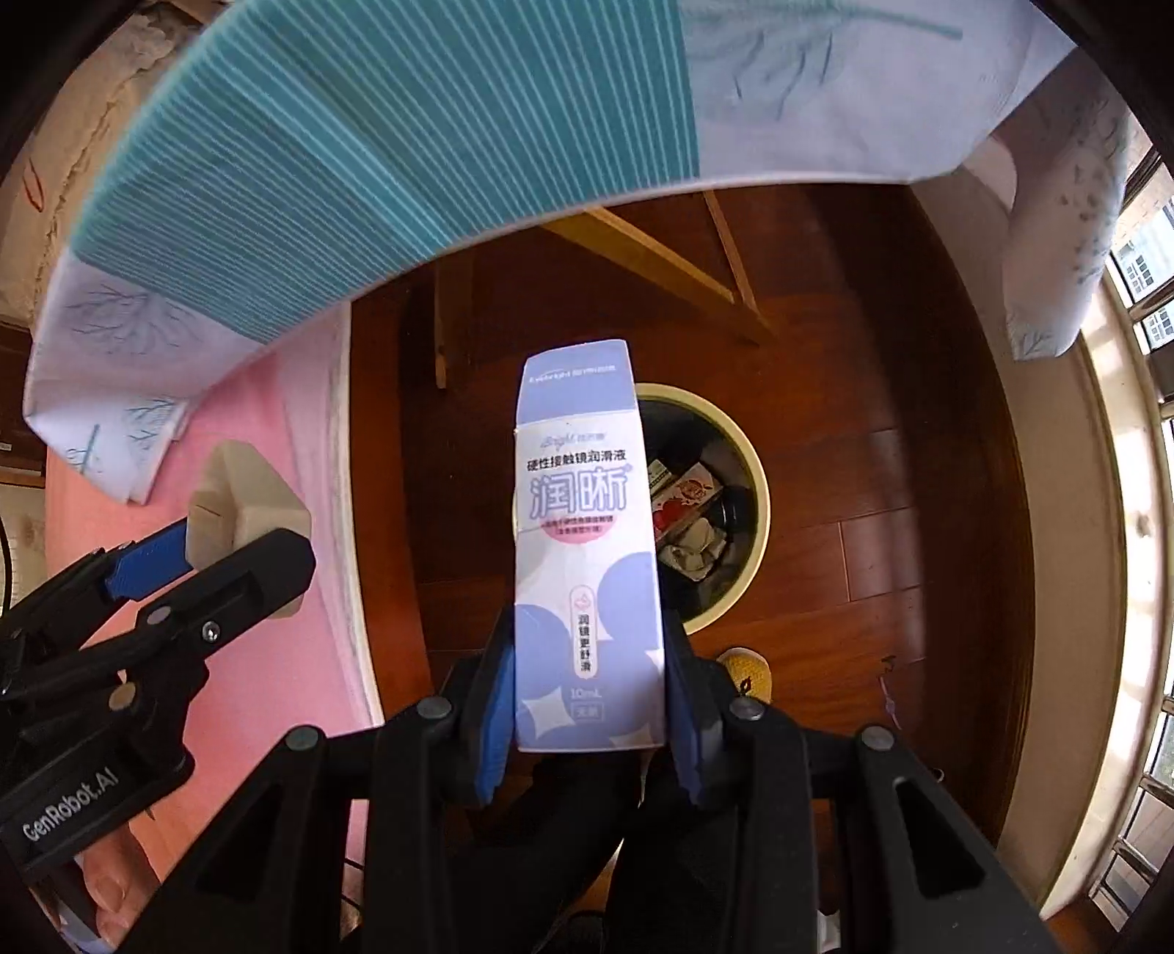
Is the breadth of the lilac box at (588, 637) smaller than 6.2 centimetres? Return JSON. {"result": true}
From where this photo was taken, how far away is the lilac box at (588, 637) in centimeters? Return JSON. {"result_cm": 9.9}
